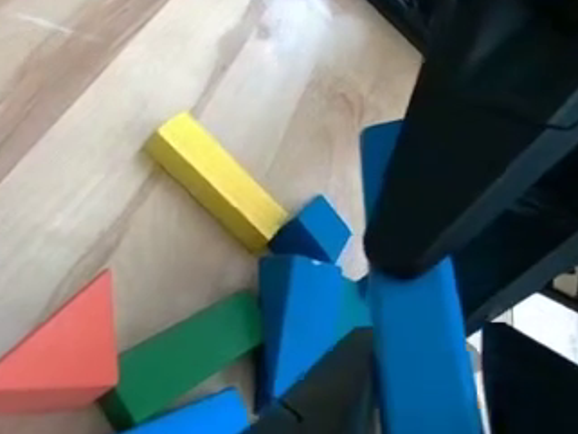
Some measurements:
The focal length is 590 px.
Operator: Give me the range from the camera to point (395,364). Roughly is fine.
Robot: 9 cm.
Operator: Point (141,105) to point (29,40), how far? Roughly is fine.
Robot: 5 cm.
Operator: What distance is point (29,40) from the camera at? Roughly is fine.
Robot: 28 cm.
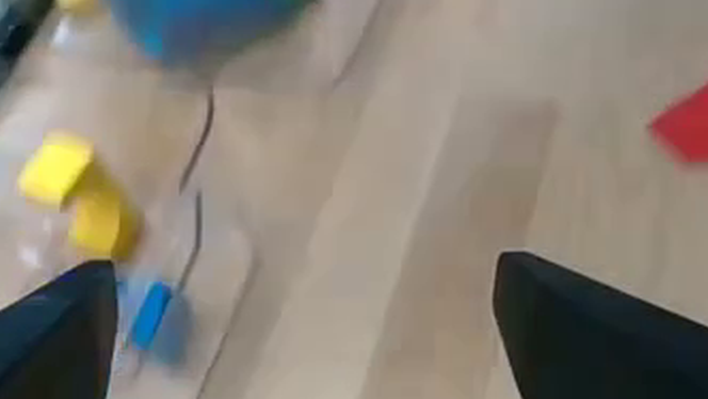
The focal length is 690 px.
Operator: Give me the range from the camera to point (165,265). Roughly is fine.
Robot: 34 cm.
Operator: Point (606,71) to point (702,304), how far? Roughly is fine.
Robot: 13 cm.
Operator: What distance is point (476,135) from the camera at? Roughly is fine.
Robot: 36 cm.
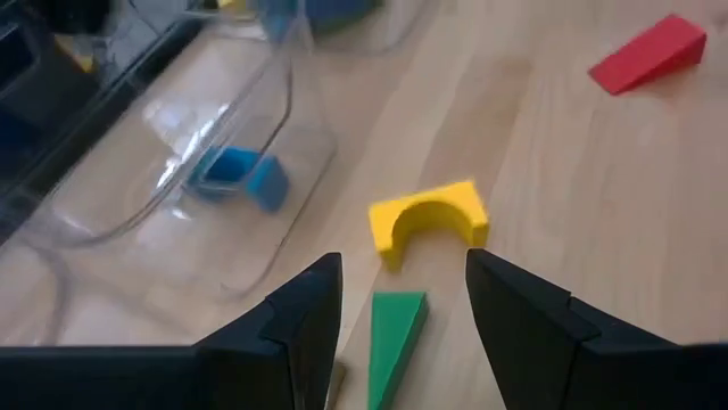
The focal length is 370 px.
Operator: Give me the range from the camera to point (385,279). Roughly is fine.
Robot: 22 cm.
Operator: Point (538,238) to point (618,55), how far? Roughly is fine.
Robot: 15 cm.
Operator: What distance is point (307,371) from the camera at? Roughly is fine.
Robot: 7 cm.
